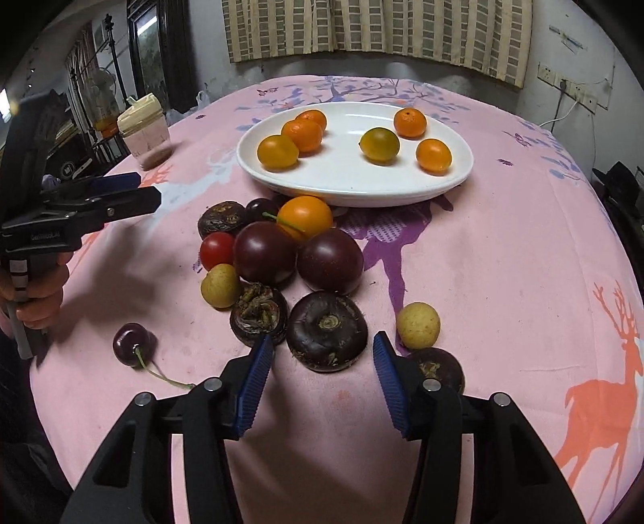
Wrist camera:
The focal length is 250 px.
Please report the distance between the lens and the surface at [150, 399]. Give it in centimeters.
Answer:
6.2 cm
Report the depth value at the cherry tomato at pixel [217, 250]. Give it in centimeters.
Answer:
15.1 cm
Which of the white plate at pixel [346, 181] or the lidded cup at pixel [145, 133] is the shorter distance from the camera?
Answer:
the white plate
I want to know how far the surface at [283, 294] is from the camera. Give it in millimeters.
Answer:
157 mm
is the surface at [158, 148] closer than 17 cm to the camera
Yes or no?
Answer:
no
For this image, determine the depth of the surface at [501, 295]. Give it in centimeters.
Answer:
14.1 cm
